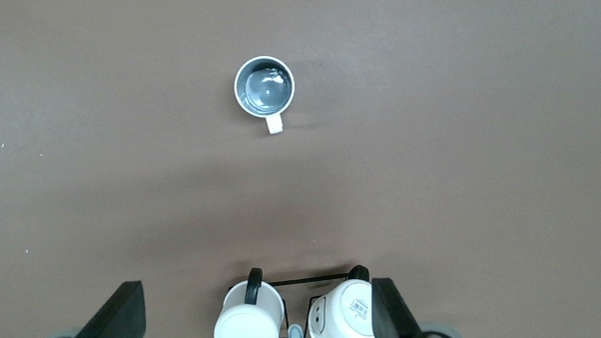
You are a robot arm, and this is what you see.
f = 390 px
- Work out how far left or right the cup near (249,323) is from the claw. Use metres. Leave out the unit. Positive means left.
= 0.031
- What distance separates the cup near (249,323) from the camera? Use metres. Leave out the unit.
= 0.497
